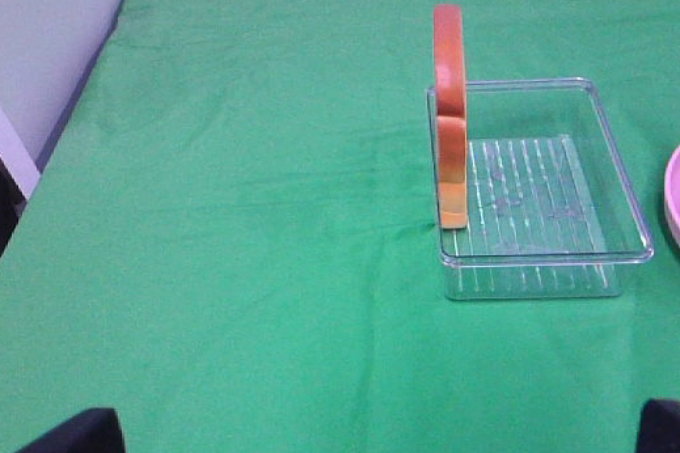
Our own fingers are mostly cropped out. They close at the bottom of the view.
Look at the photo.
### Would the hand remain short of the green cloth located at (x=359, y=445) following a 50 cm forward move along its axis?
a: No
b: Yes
a

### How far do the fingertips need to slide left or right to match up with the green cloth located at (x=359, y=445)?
Left 0.8 cm

